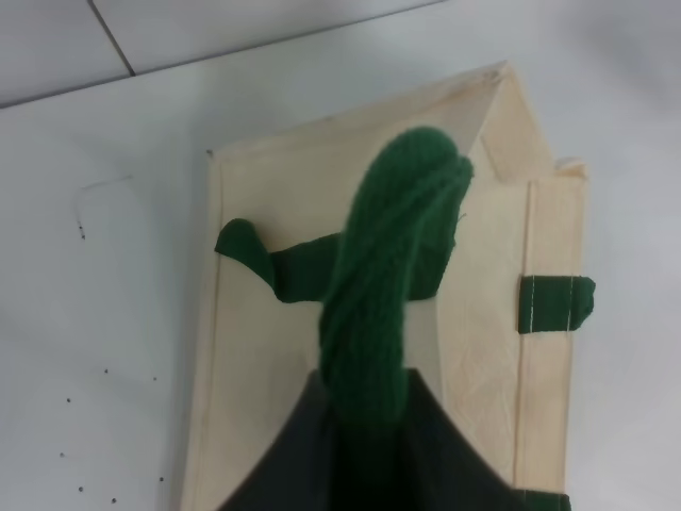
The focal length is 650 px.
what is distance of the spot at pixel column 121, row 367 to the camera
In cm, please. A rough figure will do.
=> 46
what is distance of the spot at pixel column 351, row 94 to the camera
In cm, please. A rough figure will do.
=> 50
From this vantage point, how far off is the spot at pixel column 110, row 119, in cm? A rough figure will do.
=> 50
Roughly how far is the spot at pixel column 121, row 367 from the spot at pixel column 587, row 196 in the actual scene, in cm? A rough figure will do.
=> 36
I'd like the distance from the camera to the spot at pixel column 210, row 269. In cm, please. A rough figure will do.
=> 47
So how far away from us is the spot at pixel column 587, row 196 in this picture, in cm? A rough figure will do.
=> 47
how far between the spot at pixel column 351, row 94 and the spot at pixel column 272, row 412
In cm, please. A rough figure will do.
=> 24
